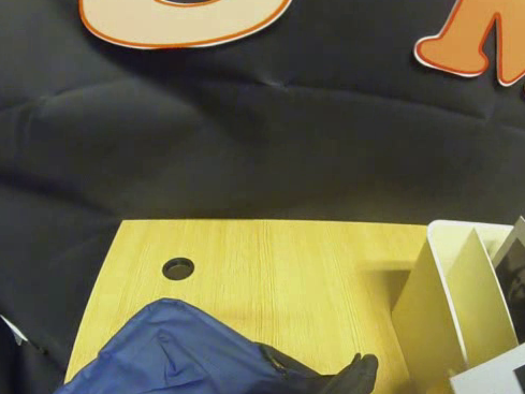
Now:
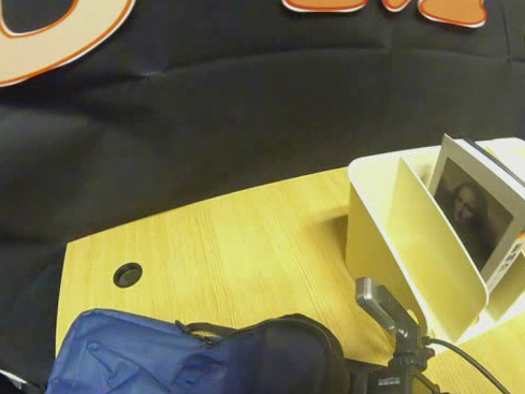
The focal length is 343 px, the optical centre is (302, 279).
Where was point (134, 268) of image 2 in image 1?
[186, 264]
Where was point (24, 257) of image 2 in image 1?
[76, 219]
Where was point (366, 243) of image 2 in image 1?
[424, 299]
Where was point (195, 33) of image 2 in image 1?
[328, 60]
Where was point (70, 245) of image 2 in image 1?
[126, 222]
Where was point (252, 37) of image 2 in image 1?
[376, 79]
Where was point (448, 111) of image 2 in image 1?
[517, 192]
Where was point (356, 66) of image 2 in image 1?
[455, 131]
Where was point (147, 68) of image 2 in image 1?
[271, 77]
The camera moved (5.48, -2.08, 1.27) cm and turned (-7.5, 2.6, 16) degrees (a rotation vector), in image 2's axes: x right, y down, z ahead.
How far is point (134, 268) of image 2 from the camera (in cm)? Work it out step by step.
Match in image 1: (186, 264)
Lens distortion: too large to triangulate
Depth by eye ≈ 57.5 cm
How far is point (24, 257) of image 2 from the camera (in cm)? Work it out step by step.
Match in image 1: (76, 219)
Lens distortion: too large to triangulate
Depth by eye ≈ 54.1 cm
